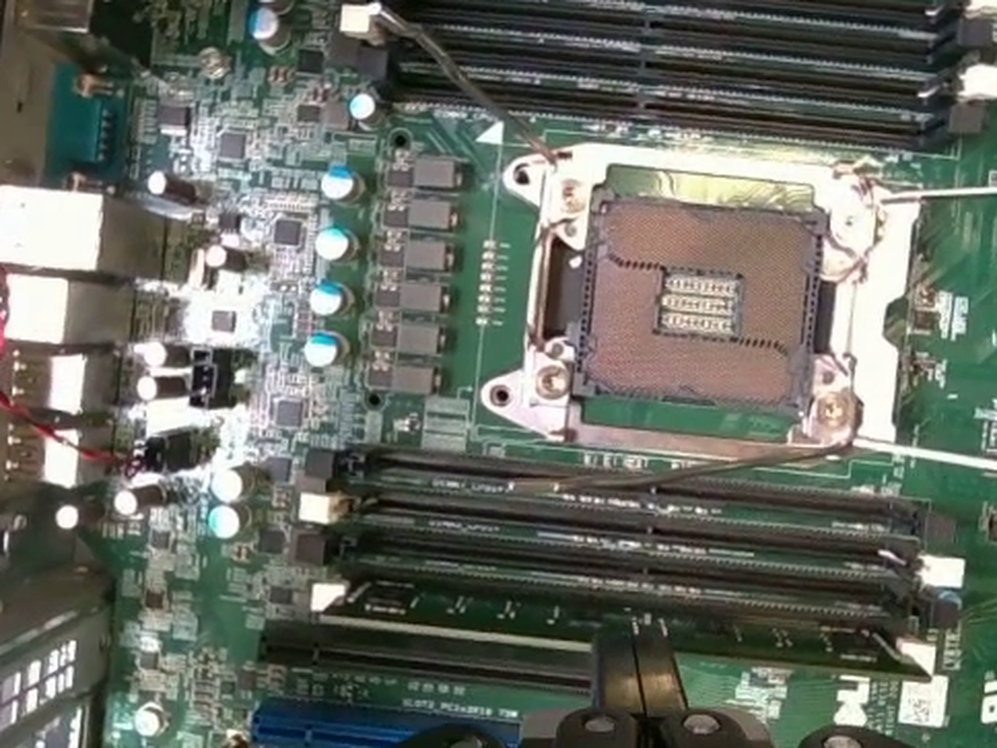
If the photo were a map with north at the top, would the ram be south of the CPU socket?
Yes
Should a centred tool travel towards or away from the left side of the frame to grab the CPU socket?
Away from
